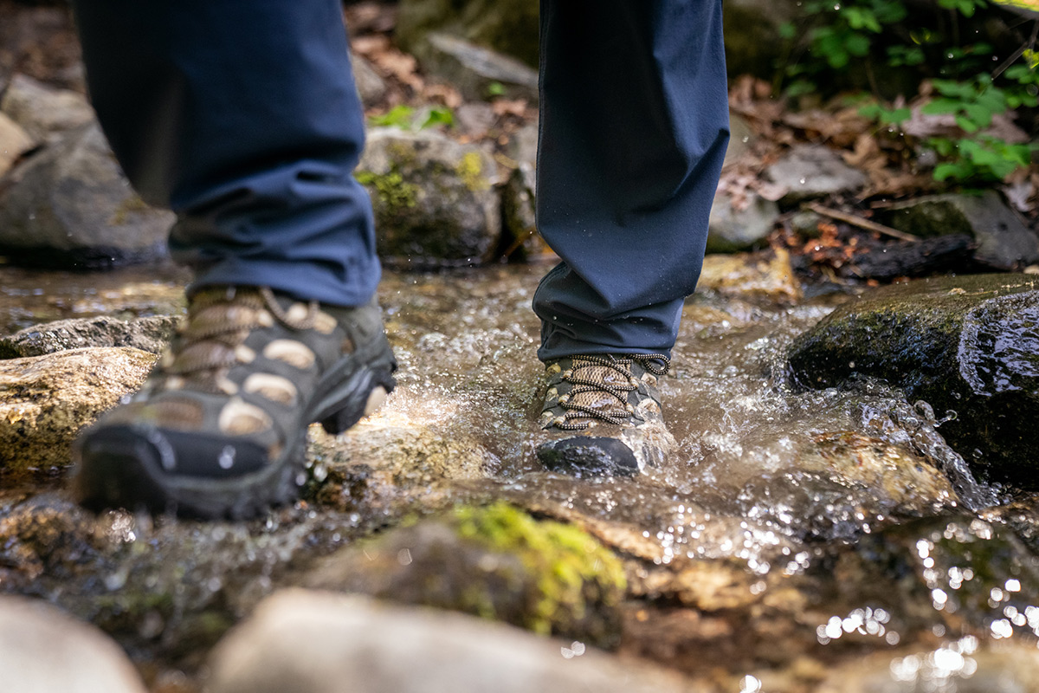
A string stretched from the left hiking boot @ (603, 415) to pixel (596, 272) would measure 4.8 inches.
The left hiking boot @ (603, 415) is at a depth of 29.0 inches.
From the lens, pixel (322, 358) is about 22.5 inches away.
As far as I can tell, pixel (125, 48) is 19.8 inches from the camera.
Along the camera's viewing axis, pixel (153, 434) is 19.0 inches out.
